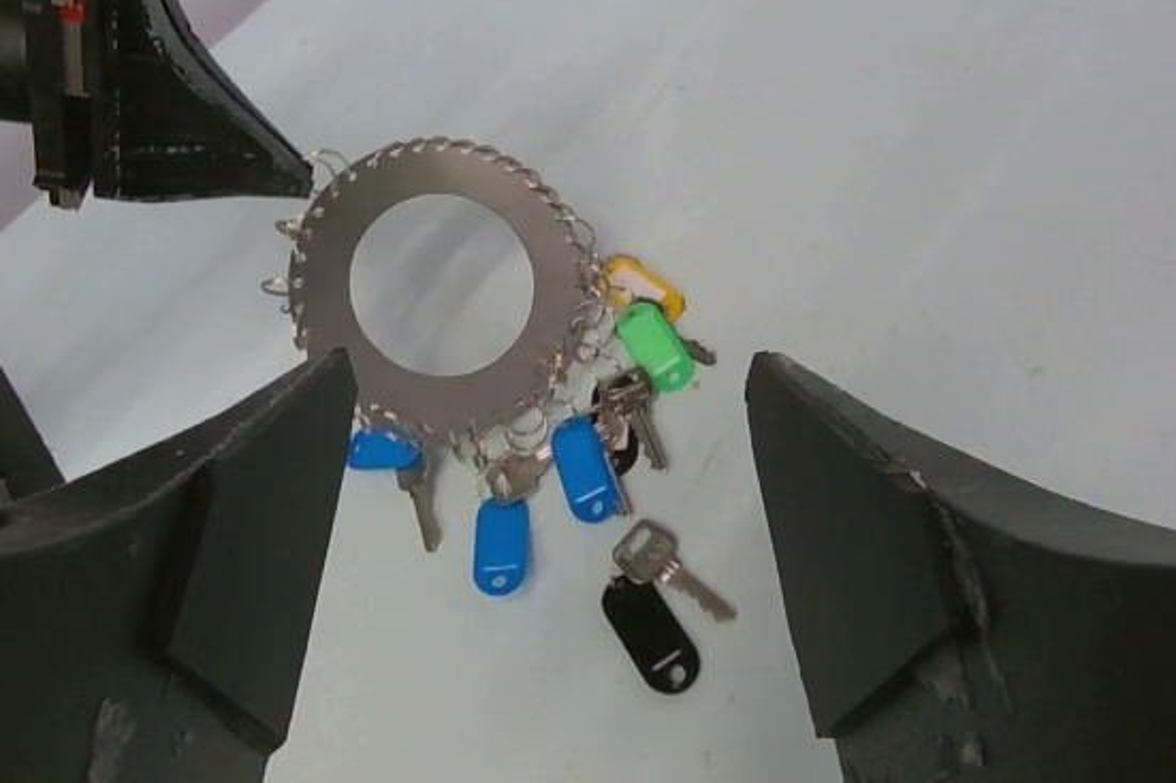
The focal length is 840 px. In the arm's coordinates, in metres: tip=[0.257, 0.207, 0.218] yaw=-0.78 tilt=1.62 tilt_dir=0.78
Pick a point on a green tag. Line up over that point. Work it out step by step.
Green tag: pixel (647, 336)
Going straight down, the gripper lands at: (760, 688)
Error right in the picture ≈ -0.025 m
Error up in the picture ≈ 0.146 m
Picture right, in the arm's axes = (cos(yaw), sin(yaw)) = (cos(-0.78), sin(-0.78)) = (0.711, -0.703)
Picture up, in the arm's axes = (-sin(yaw), cos(yaw)) = (0.703, 0.711)
Move = error right × picture right + error up × picture up = -0.025 × (0.711, -0.703) + 0.146 × (0.703, 0.711) = (0.085, 0.121) m
Target = tip + move = (0.257, 0.207) + (0.085, 0.121) = (0.342, 0.328) m
Length of the move = √(0.085² + 0.121²) = 0.148 m
Lined up before moving (within 0.02 m)? 0.148 ≥ 0.02, so no
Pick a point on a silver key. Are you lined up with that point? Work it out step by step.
Silver key: pixel (647, 553)
Going straight down, the gripper lands at: (760, 688)
Error right in the picture ≈ -0.036 m
Error up in the picture ≈ 0.053 m
Picture right, in the arm's axes = (cos(yaw), sin(yaw)) = (cos(-0.78), sin(-0.78)) = (0.711, -0.703)
Picture up, in the arm's axes = (-sin(yaw), cos(yaw)) = (0.703, 0.711)
Move = error right × picture right + error up × picture up = -0.036 × (0.711, -0.703) + 0.053 × (0.703, 0.711) = (0.012, 0.063) m
Target = tip + move = (0.257, 0.207) + (0.012, 0.063) = (0.269, 0.270) m
Length of the move = √(0.012² + 0.063²) = 0.064 m
Lined up (within 0.02 m)? 0.064 ≥ 0.02, so no
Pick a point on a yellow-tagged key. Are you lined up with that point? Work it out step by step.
Yellow-tagged key: pixel (628, 280)
Going straight down, the gripper lands at: (760, 688)
Error right in the picture ≈ -0.032 m
Error up in the picture ≈ 0.181 m
Picture right, in the arm's axes = (cos(yaw), sin(yaw)) = (cos(-0.78), sin(-0.78)) = (0.711, -0.703)
Picture up, in the arm's axes = (-sin(yaw), cos(yaw)) = (0.703, 0.711)
Move = error right × picture right + error up × picture up = -0.032 × (0.711, -0.703) + 0.181 × (0.703, 0.711) = (0.104, 0.151) m
Target = tip + move = (0.257, 0.207) + (0.104, 0.151) = (0.361, 0.358) m
Length of the move = √(0.104² + 0.151²) = 0.183 m
Lined up (within 0.02 m)? 0.183 ≥ 0.02, so no
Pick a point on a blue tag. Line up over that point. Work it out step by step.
Blue tag: pixel (500, 521)
Going straight down, the gripper lands at: (760, 688)
Error right in the picture ≈ -0.097 m
Error up in the picture ≈ 0.071 m
Picture right, in the arm's axes = (cos(yaw), sin(yaw)) = (cos(-0.78), sin(-0.78)) = (0.711, -0.703)
Picture up, in the arm's axes = (-sin(yaw), cos(yaw)) = (0.703, 0.711)
Move = error right × picture right + error up × picture up = -0.097 × (0.711, -0.703) + 0.071 × (0.703, 0.711) = (-0.019, 0.119) m
Target = tip + move = (0.257, 0.207) + (-0.019, 0.119) = (0.238, 0.326) m
Length of the move = √((-0.019)² + 0.119²) = 0.121 m
Lined up before moving (within 0.02 m)? 0.121 ≥ 0.02, so no
